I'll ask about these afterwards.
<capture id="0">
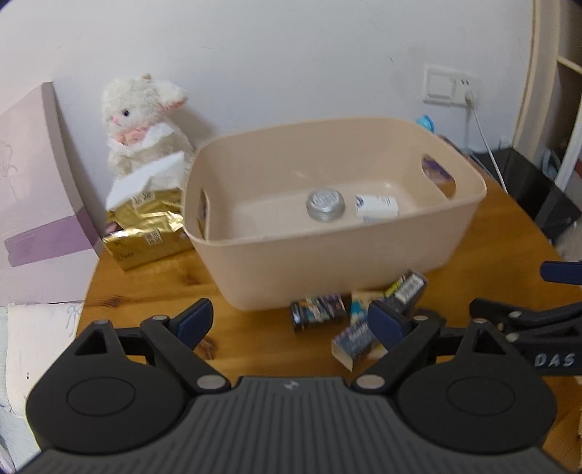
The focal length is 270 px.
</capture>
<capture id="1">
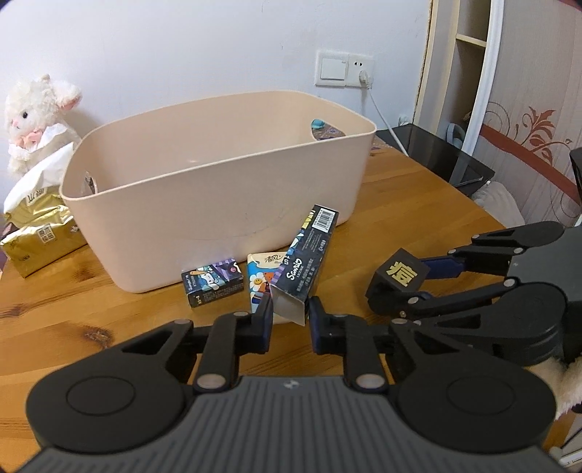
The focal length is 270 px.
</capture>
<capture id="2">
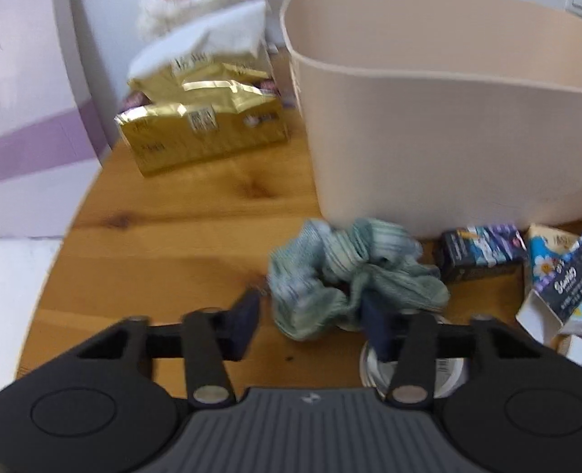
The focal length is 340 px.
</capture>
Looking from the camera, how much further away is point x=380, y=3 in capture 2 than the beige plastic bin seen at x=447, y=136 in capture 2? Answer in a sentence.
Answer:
Point x=380, y=3 in capture 2 is more remote from the camera than the beige plastic bin seen at x=447, y=136 in capture 2 by 11.2 cm.
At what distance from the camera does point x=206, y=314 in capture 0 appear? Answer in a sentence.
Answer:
The distance between the camera and point x=206, y=314 in capture 0 comes out to 12.9 cm.
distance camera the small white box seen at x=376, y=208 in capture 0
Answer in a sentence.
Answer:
The distance from the camera to the small white box seen at x=376, y=208 in capture 0 is 36.3 cm.
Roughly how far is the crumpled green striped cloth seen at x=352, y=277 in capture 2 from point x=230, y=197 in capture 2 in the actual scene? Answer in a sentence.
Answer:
Point x=230, y=197 in capture 2 lies at a distance from the crumpled green striped cloth seen at x=352, y=277 in capture 2 of about 13.2 cm.
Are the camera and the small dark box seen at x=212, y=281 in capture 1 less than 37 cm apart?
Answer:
Yes.
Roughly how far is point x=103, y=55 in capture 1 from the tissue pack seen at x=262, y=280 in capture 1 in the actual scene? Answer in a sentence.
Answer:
From point x=103, y=55 in capture 1 to the tissue pack seen at x=262, y=280 in capture 1 it is 48.5 cm.
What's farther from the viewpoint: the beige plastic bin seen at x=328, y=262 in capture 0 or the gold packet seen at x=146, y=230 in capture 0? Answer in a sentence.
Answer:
Out of the beige plastic bin seen at x=328, y=262 in capture 0 and the gold packet seen at x=146, y=230 in capture 0, the one further from the camera is the gold packet.
